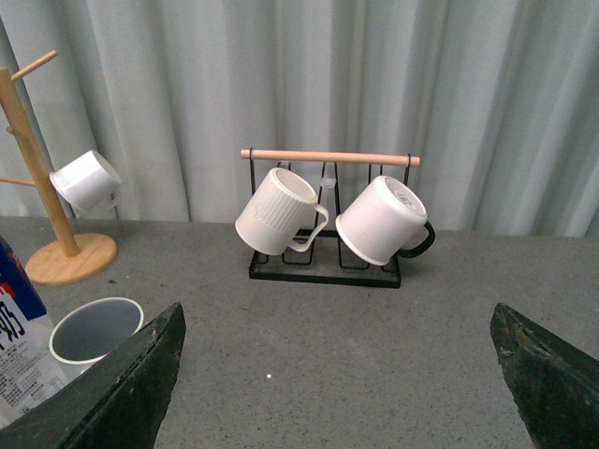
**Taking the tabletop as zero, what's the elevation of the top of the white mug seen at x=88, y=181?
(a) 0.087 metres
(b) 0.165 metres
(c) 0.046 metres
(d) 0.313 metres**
(b) 0.165 metres

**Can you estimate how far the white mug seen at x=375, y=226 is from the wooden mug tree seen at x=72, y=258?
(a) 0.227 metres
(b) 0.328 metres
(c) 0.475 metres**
(c) 0.475 metres

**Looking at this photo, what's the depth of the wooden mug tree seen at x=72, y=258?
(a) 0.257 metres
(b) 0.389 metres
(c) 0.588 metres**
(c) 0.588 metres

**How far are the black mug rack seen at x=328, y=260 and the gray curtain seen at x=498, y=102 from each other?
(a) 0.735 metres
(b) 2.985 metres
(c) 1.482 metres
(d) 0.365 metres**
(d) 0.365 metres

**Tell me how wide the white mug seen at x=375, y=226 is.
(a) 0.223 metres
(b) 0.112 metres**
(b) 0.112 metres

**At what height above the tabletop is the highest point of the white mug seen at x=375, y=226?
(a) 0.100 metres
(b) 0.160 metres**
(b) 0.160 metres

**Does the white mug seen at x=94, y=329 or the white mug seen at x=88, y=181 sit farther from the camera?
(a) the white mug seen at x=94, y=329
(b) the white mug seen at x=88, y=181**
(b) the white mug seen at x=88, y=181

